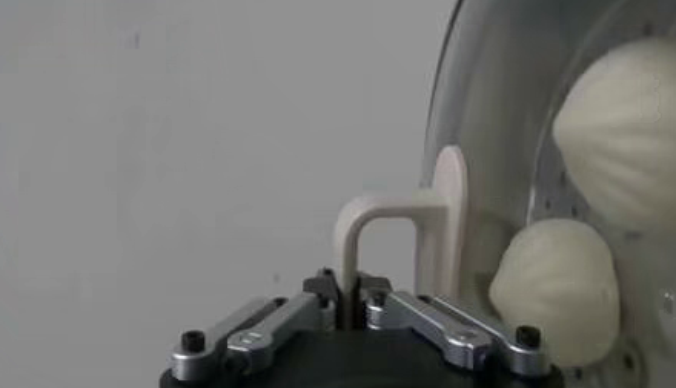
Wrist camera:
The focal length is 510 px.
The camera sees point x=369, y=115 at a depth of 19.1 in.
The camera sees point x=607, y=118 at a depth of 7.2 in.
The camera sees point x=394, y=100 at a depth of 19.1 in.
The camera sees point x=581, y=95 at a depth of 8.3 in.
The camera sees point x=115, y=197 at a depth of 18.7 in.
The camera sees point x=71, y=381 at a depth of 19.5 in.
